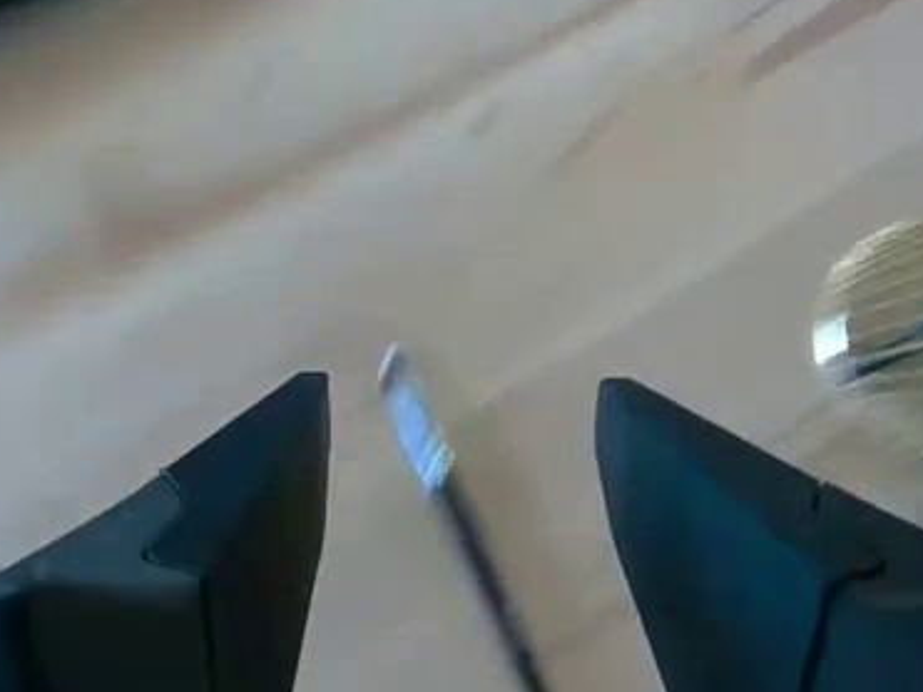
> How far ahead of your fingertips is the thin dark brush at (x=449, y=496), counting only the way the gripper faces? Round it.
To be level with the thin dark brush at (x=449, y=496), the gripper must still advance 11 cm.
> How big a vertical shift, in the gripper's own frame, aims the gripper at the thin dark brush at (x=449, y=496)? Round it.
The gripper's vertical error to the thin dark brush at (x=449, y=496), expressed in its own frame, is 9 cm down.
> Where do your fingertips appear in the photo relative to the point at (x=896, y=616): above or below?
The fingertips appear above the point at (x=896, y=616) in the photo.
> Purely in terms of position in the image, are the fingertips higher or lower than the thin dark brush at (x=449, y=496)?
The fingertips are higher in the image.
